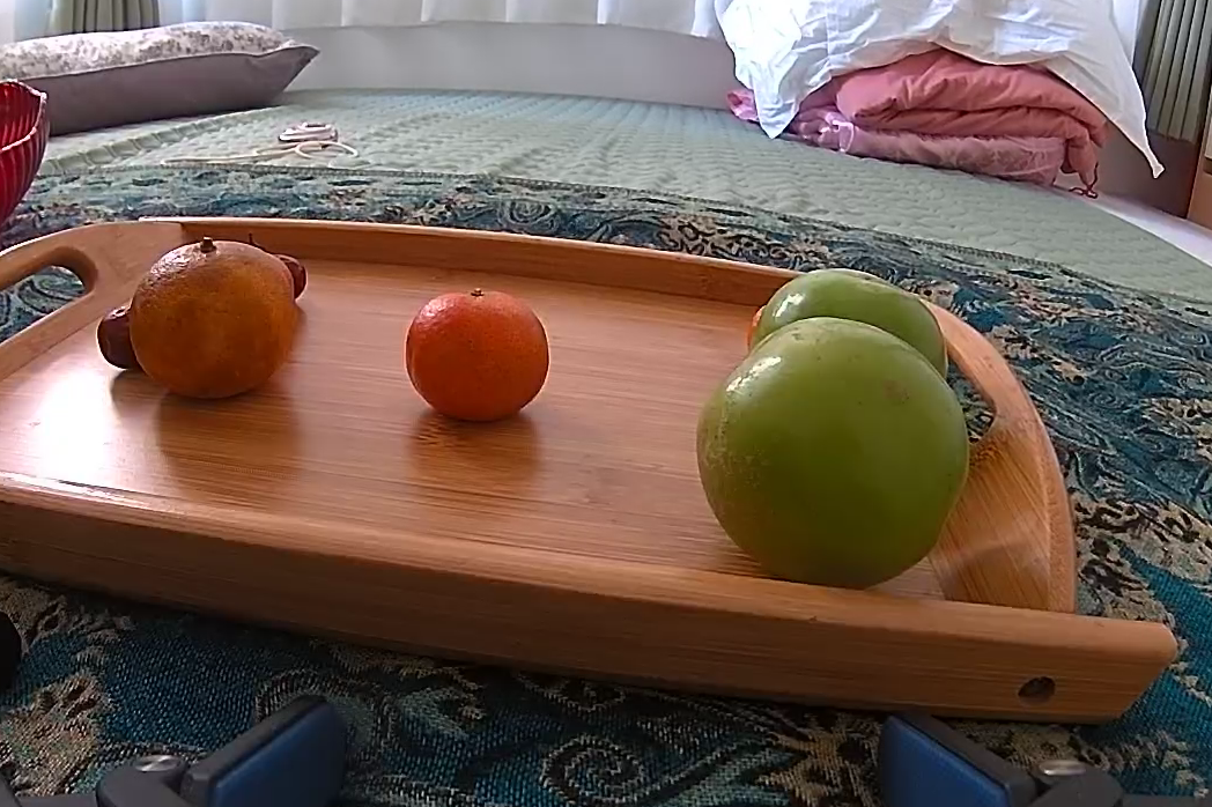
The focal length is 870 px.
Prompt: Tell me if the orange at [472, 346] would slide into a 1 inch opening without touching the sides. (yes/no)
Response: No.

Prompt: Tell me the width of the green apple at [832, 451] in the real world. [inches] Roughly is fine.
Response: 2 inches.

Prompt: As seen in the photo, which lies farther from the camera: the green apple at [832, 451] or the wooden tray at [434, 503]?
Response: The wooden tray.

